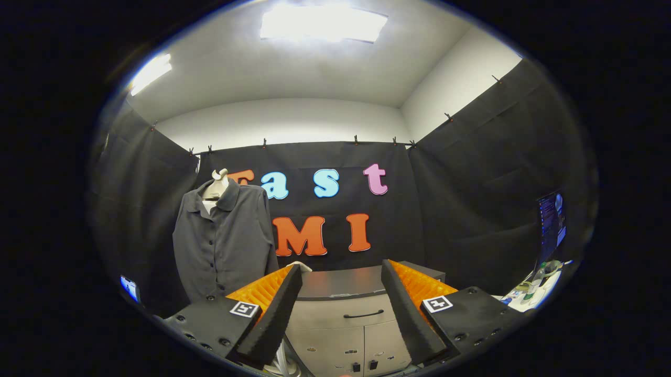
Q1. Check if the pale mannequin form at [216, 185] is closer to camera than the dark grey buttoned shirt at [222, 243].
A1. No

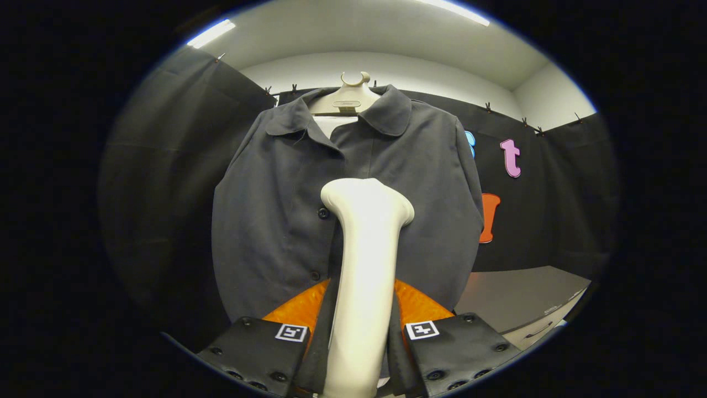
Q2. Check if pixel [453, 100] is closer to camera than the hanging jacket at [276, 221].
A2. No

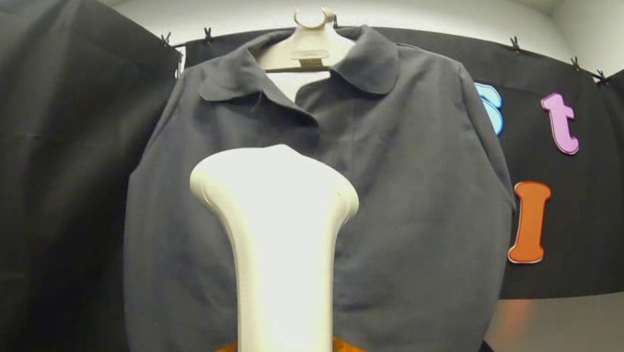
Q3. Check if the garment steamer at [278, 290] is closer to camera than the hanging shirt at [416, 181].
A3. Yes

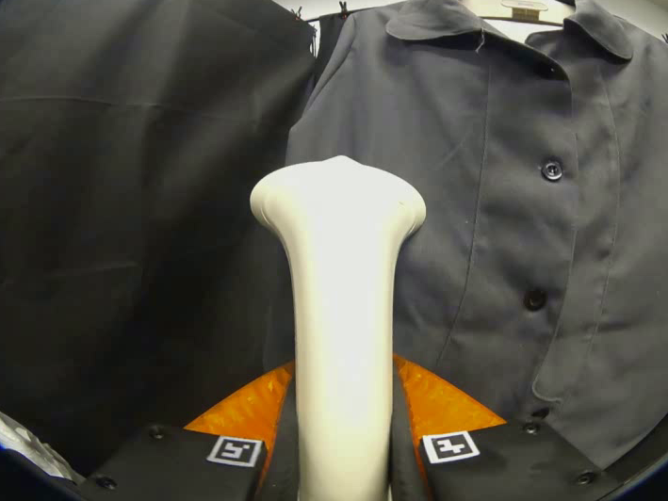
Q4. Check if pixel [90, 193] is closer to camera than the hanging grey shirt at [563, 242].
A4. No

